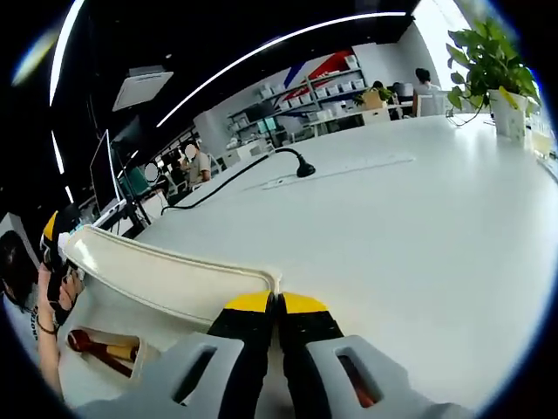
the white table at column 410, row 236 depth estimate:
0.122m.
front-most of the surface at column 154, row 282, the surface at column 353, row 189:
The surface at column 154, row 282.
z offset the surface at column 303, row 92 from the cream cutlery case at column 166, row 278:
4.141m.
